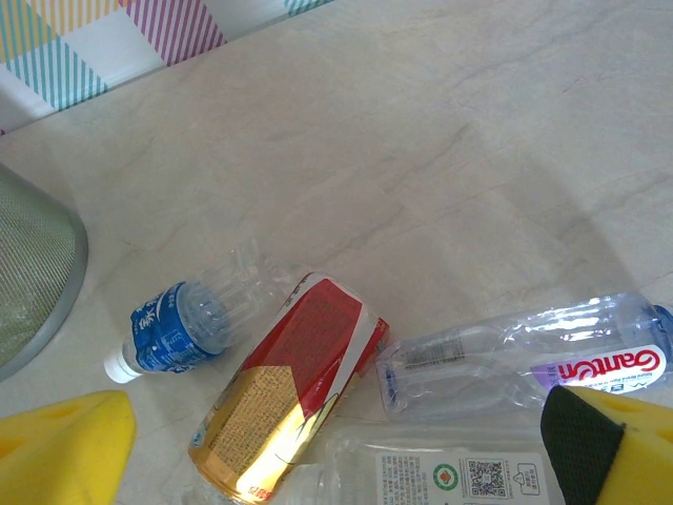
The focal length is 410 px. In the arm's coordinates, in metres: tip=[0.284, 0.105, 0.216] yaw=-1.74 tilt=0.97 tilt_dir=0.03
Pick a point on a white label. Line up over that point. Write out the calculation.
White label: pixel (443, 478)
Going straight down, the gripper lands at: (417, 443)
Offset right in the image ≈ 0.012 m
Offset up in the image ≈ -0.016 m
Image right, in the arm's axes = (cos(yaw), sin(yaw)) = (cos(-1.74), sin(-1.74)) = (-0.168, -0.986)
Image up, in the arm's axes = (-sin(yaw), cos(yaw)) = (0.986, -0.168)
Move = offset right × image right + offset up × image up = 0.012 × (-0.168, -0.986) + (-0.016) × (0.986, -0.168) = (-0.018, -0.009) m
Goal = tip + move = (0.284, 0.105) + (-0.018, -0.009) = (0.266, 0.096) m
Length of the move = √((-0.018)² + (-0.009)²) = 0.02012 m
Lined up already (within 0.02 m)? 0.02012 ≥ 0.02, so no
